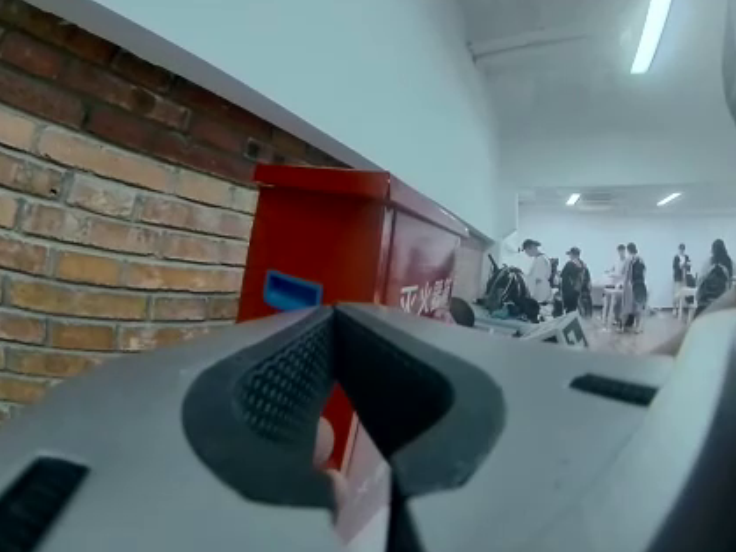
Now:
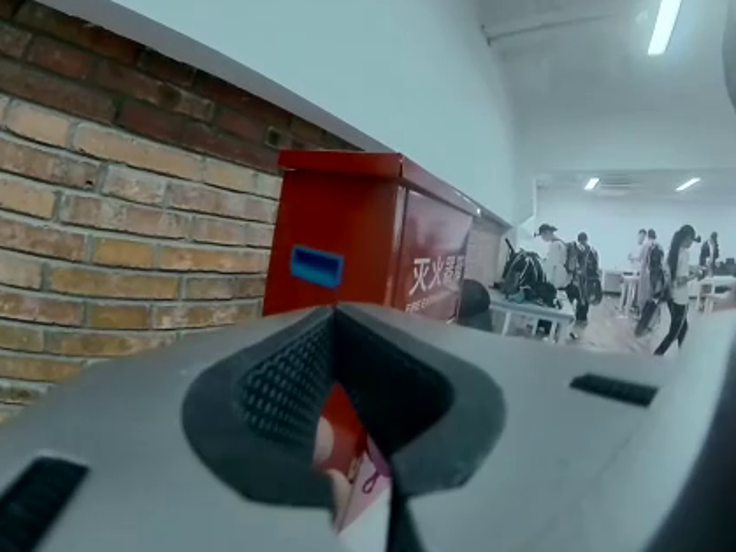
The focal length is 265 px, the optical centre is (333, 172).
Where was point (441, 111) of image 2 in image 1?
[427, 127]
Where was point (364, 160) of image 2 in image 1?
[350, 178]
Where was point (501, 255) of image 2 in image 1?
[484, 271]
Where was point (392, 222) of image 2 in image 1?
[378, 244]
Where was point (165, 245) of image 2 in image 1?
[133, 261]
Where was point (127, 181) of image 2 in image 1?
[94, 191]
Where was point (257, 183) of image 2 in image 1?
[234, 197]
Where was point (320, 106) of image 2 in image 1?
[303, 118]
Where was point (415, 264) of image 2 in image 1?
[402, 292]
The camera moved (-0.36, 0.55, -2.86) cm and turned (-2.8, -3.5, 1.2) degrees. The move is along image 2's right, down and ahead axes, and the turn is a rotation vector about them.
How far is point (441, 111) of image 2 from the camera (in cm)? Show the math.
Match in image 1: (427, 127)
Lens distortion: small
Corrected for the turn = (427, 127) rotated by (2.8, 3.5, -1.2) degrees = (446, 110)
Disparity in x = 446 - 441 = 5 px, too small to triangulate
Estimated depth ≈ 99.1 cm
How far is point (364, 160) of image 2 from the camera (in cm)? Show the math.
Match in image 1: (350, 178)
Lens distortion: small
Corrected for the turn = (350, 178) rotated by (2.8, 3.5, -1.2) degrees = (366, 165)
Disparity in y = 165 - 160 = 5 px, too small to triangulate
Estimated depth ≈ 26.0 cm
